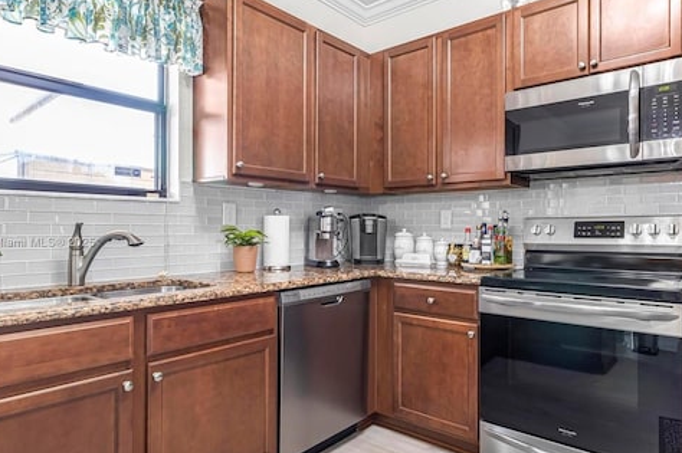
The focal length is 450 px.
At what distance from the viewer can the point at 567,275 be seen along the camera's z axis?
7.08ft

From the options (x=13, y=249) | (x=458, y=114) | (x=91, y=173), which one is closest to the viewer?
(x=13, y=249)

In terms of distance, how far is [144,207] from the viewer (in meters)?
2.26

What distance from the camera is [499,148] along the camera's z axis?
2.43 metres

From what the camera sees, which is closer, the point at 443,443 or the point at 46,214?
the point at 46,214

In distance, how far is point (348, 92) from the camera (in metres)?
2.89

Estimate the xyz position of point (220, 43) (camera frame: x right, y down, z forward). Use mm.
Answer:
(-583, -896, 2300)

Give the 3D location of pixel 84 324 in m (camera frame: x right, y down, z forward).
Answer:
(-0.80, 0.31, 1.46)

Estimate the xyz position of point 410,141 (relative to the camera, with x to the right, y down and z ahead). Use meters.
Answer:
(0.45, -0.53, 2.85)

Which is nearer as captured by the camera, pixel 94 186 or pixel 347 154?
pixel 94 186

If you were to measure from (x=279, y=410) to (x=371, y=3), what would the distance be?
2.87 meters

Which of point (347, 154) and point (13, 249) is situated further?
point (347, 154)

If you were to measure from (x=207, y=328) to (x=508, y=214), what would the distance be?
1843mm

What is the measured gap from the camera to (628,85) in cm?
199

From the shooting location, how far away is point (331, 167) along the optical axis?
9.07 ft

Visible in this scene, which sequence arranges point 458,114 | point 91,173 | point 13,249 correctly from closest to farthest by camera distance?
point 13,249 → point 91,173 → point 458,114

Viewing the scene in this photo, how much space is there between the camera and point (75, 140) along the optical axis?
2.16 meters

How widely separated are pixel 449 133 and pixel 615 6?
3.24 feet

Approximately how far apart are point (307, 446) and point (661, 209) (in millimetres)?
2133

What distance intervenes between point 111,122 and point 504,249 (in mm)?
2190

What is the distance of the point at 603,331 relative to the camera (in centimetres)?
174

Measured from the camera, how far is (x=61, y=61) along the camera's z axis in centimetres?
212

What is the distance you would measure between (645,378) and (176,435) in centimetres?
180
